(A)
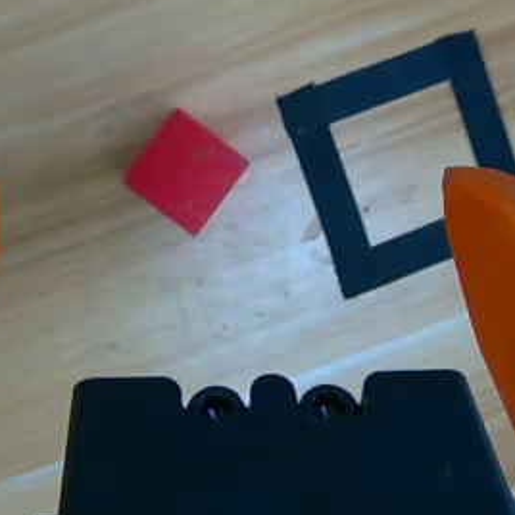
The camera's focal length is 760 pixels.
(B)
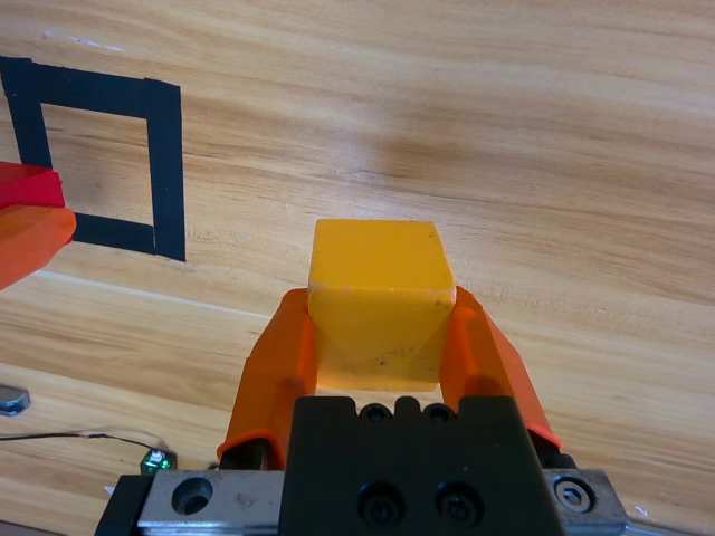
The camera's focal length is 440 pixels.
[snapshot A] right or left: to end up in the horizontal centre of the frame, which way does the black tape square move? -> Left.
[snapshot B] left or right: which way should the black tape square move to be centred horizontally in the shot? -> Right.
